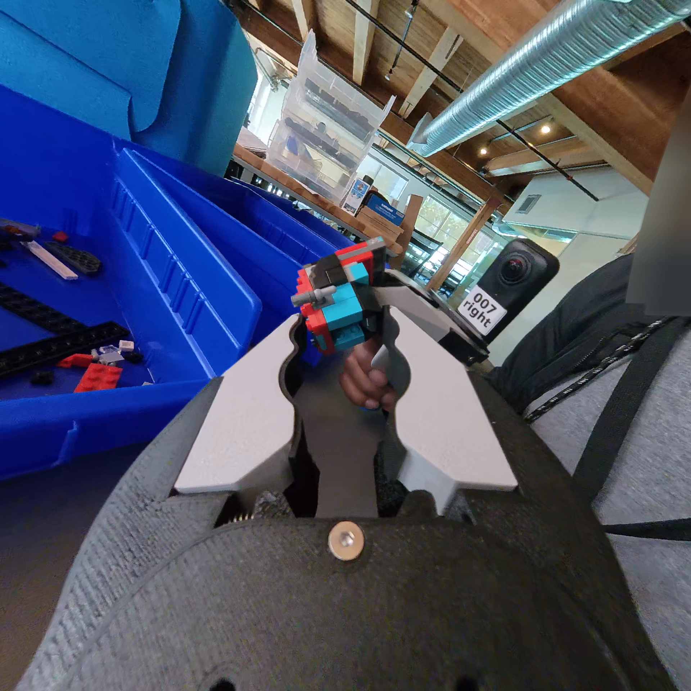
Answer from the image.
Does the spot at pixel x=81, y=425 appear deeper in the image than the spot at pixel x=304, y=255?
no
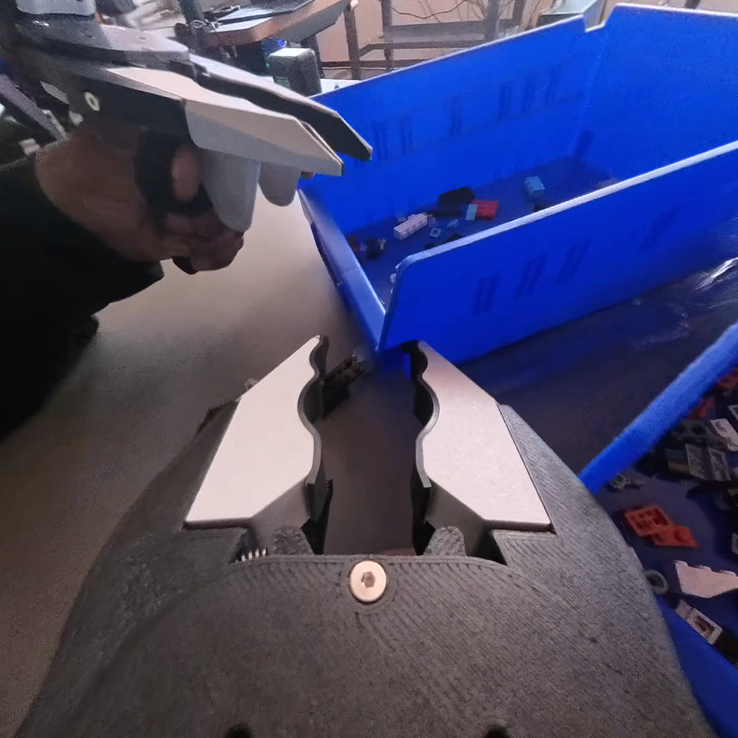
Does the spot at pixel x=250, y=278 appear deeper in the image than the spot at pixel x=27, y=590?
yes
